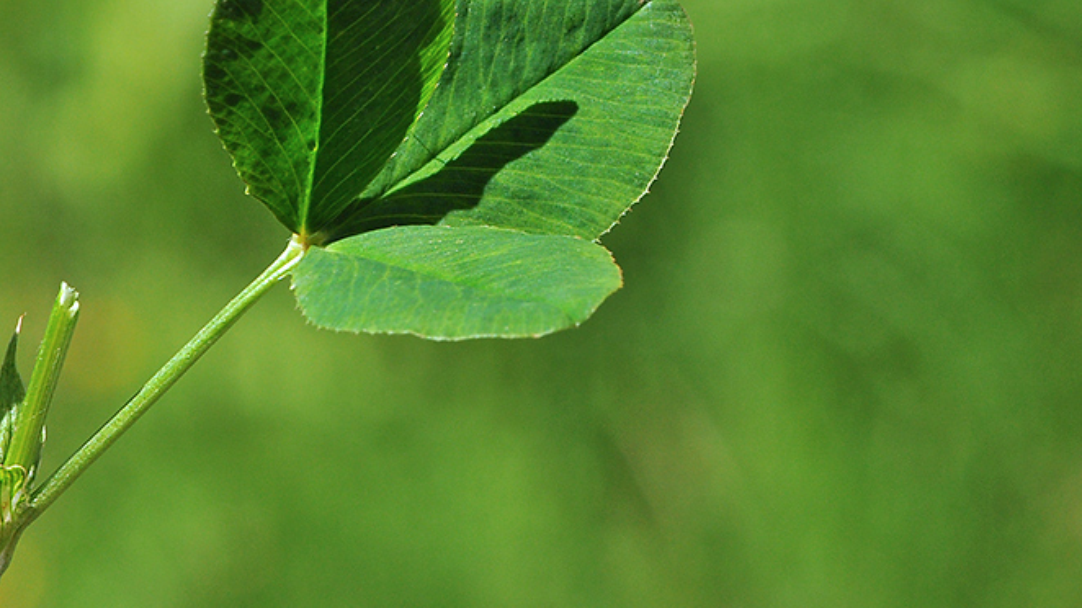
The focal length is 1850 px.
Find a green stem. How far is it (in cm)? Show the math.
Pixel: (164, 378)
Endpoints: (23, 522), (301, 244)
Size in pixels = sqrt((301 - 23)**2 + (522 - 244)**2) = 393 px
Actual size ~ 2.3 cm
Distance = focal length * actual size / size in pixels = 1850 * 2.3 / 393 = 10.8 cm
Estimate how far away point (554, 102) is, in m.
0.133
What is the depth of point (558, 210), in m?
0.127
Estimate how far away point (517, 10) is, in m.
0.135
